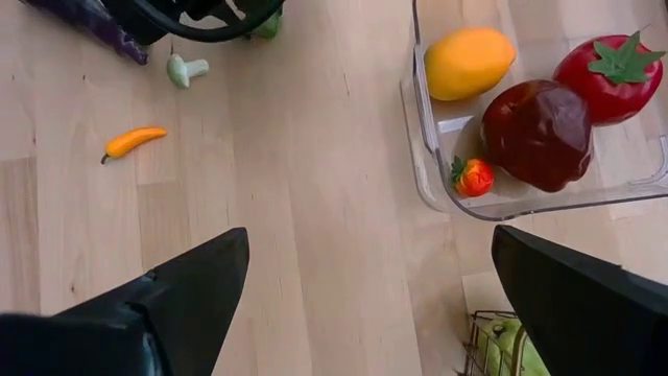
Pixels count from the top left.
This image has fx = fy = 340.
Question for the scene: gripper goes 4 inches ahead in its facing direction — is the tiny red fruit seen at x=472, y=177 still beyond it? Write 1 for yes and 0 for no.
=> 1
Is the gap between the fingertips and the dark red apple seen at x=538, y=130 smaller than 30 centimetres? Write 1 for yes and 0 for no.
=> 1
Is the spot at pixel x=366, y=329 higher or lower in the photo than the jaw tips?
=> Lower.
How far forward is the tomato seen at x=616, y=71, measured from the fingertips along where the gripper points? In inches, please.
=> 6.6 inches.
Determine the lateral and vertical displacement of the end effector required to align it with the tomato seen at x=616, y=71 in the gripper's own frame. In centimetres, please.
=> 19.8 centimetres to the right / 4.8 centimetres up.
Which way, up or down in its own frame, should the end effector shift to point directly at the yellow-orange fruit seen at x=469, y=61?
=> Up.
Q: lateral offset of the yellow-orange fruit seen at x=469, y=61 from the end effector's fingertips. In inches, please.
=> 3.8 inches to the right.
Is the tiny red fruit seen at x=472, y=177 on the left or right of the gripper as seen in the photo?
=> Right.
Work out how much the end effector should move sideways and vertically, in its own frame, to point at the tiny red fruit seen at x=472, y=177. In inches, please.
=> 4.1 inches to the right / 1.4 inches down.
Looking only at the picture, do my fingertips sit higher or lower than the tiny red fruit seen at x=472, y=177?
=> Lower.
